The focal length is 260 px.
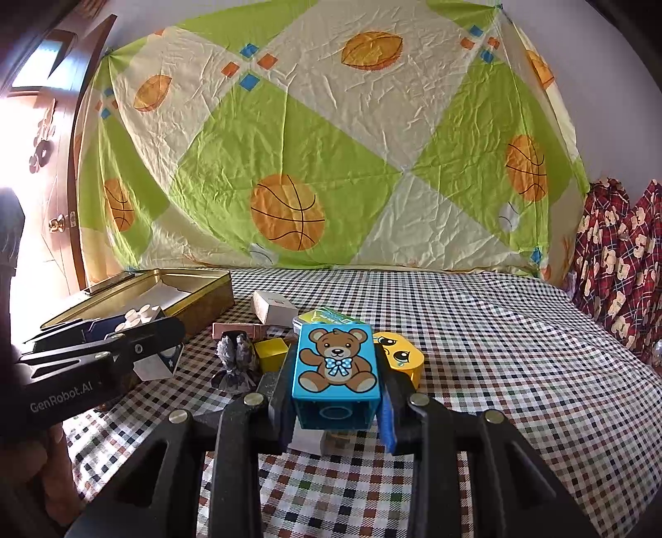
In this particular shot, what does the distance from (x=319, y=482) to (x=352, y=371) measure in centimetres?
9.5

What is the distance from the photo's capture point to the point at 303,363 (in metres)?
0.091

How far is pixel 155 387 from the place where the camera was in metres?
0.183

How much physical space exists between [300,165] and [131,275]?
1.729ft

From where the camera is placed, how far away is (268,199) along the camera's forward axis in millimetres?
480

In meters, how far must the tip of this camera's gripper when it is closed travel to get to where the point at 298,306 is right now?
0.254

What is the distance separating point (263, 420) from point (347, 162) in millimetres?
473

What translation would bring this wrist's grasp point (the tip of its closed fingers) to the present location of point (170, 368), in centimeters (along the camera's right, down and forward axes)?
(-10.6, 1.7, 0.3)

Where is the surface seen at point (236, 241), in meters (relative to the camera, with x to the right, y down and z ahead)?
(-0.215, -0.097, 0.528)

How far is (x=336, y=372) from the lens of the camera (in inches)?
3.47

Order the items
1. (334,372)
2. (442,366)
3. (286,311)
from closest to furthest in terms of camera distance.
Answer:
(334,372), (442,366), (286,311)

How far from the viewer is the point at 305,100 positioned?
41.0 cm

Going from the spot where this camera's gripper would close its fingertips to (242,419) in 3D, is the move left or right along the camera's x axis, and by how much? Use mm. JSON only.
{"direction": "left", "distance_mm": 28}

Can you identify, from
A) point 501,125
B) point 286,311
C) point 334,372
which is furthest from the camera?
point 501,125

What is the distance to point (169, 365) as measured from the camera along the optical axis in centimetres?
13.3

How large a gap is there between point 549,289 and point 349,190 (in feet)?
1.508

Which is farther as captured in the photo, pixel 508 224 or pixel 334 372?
pixel 508 224

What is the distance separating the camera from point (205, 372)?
0.713ft

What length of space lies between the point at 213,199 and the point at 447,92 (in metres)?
0.557

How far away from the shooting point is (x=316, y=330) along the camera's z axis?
0.105m

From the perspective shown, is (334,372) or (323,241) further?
(323,241)

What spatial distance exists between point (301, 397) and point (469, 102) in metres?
0.602

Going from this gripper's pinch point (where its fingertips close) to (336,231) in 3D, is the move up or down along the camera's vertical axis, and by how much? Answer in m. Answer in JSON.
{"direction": "up", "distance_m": 0.143}

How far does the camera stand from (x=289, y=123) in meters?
0.427

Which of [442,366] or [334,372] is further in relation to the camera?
[442,366]

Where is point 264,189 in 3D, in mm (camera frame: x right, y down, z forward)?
(-140, -193, 473)

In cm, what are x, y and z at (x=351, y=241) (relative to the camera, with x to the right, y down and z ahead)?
(3.5, -8.6, 50.0)
